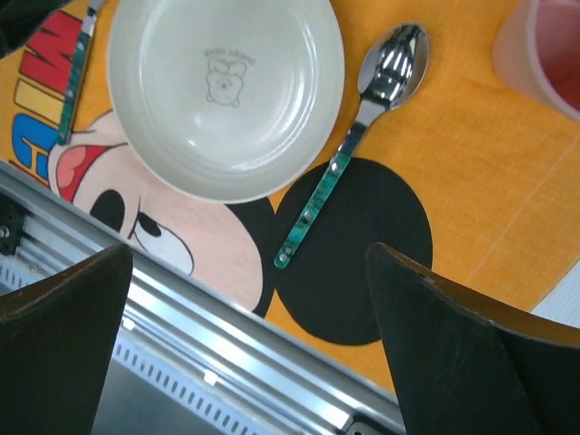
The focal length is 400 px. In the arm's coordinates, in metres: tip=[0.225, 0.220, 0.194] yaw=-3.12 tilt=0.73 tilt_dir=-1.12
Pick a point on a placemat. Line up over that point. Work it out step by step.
Placemat: pixel (462, 178)
Going straight down, the gripper lands at: (326, 177)
Error right in the image ≈ 0.096 m
Error up in the image ≈ 0.006 m
Image right, in the arm's axes = (cos(yaw), sin(yaw)) = (cos(-3.12), sin(-3.12)) = (-1.000, -0.022)
Image up, in the arm's axes = (-sin(yaw), cos(yaw)) = (0.022, -1.000)
Move = error right · image right + error up · image up = 0.096 · (-1.000, -0.022) + 0.006 · (0.022, -1.000) = (-0.096, -0.008) m
Target = tip + move = (0.225, 0.220) + (-0.096, -0.008) = (0.129, 0.212) m
Distance to move = √((-0.096)² + (-0.008)²) = 0.096 m
Lined up before moving (within 0.02 m)? 0.096 ≥ 0.02, so no
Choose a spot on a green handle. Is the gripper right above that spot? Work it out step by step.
Green handle: pixel (82, 51)
Going straight down, the gripper lands at: (326, 177)
Error right in the image ≈ -0.229 m
Error up in the image ≈ 0.101 m
Image right, in the arm's axes = (cos(yaw), sin(yaw)) = (cos(-3.12), sin(-3.12)) = (-1.000, -0.022)
Image up, in the arm's axes = (-sin(yaw), cos(yaw)) = (0.022, -1.000)
Move = error right · image right + error up · image up = -0.229 · (-1.000, -0.022) + 0.101 · (0.022, -1.000) = (0.231, -0.096) m
Target = tip + move = (0.225, 0.220) + (0.231, -0.096) = (0.456, 0.124) m
Distance to move = √(0.231² + (-0.096)²) = 0.250 m
Lined up (within 0.02 m)? 0.250 ≥ 0.02, so no
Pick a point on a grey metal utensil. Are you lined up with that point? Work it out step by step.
Grey metal utensil: pixel (395, 64)
Going straight down, the gripper lands at: (326, 177)
Error right in the image ≈ 0.044 m
Error up in the image ≈ 0.082 m
Image right, in the arm's axes = (cos(yaw), sin(yaw)) = (cos(-3.12), sin(-3.12)) = (-1.000, -0.022)
Image up, in the arm's axes = (-sin(yaw), cos(yaw)) = (0.022, -1.000)
Move = error right · image right + error up · image up = 0.044 · (-1.000, -0.022) + 0.082 · (0.022, -1.000) = (-0.042, -0.083) m
Target = tip + move = (0.225, 0.220) + (-0.042, -0.083) = (0.183, 0.137) m
Distance to move = √((-0.042)² + (-0.083)²) = 0.093 m
Lined up (within 0.02 m)? 0.093 ≥ 0.02, so no
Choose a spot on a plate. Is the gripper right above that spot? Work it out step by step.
Plate: pixel (228, 57)
Going straight down, the gripper lands at: (326, 177)
Error right in the image ≈ -0.084 m
Error up in the image ≈ 0.092 m
Image right, in the arm's axes = (cos(yaw), sin(yaw)) = (cos(-3.12), sin(-3.12)) = (-1.000, -0.022)
Image up, in the arm's axes = (-sin(yaw), cos(yaw)) = (0.022, -1.000)
Move = error right · image right + error up · image up = -0.084 · (-1.000, -0.022) + 0.092 · (0.022, -1.000) = (0.086, -0.090) m
Target = tip + move = (0.225, 0.220) + (0.086, -0.090) = (0.311, 0.130) m
Distance to move = √(0.086² + (-0.090)²) = 0.124 m
Lined up (within 0.02 m)? 0.124 ≥ 0.02, so no
